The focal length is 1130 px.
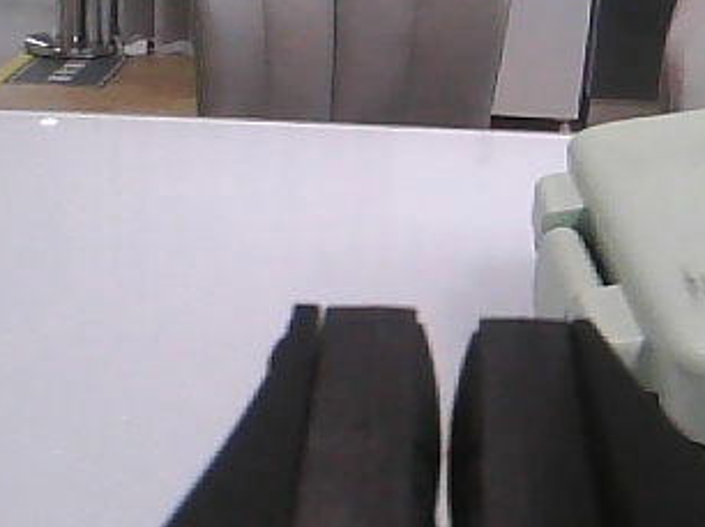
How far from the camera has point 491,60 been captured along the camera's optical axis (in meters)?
1.702

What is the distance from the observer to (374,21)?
1.743m

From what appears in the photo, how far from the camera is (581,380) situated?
10.3cm

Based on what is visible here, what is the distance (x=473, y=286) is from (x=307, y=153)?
245 millimetres

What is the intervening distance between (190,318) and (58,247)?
11.9 cm

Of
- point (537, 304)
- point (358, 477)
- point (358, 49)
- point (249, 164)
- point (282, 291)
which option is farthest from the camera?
point (358, 49)

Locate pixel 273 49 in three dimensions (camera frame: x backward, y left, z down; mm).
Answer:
(-1705, 122, -324)

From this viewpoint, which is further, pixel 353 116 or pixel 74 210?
pixel 353 116

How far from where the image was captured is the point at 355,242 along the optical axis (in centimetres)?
69.5

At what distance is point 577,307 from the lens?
444mm

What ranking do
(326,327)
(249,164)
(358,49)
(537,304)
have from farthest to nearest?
(358,49)
(249,164)
(537,304)
(326,327)

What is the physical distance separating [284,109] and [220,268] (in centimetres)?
111.8

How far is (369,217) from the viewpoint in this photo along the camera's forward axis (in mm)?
731

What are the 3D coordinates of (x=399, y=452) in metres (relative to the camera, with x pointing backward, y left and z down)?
(-0.093, -0.004, 0.015)

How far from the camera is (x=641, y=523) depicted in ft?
0.257

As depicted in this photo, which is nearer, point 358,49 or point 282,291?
point 282,291

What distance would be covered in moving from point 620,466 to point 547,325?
0.028 meters

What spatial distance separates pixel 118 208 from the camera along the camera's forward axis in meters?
0.729

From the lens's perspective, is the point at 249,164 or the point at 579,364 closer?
the point at 579,364

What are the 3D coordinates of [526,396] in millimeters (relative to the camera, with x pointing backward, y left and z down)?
(-102, -16, 12)

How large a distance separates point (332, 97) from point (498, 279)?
117.0cm

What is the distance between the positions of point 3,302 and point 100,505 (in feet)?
0.613

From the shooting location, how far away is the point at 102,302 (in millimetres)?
609
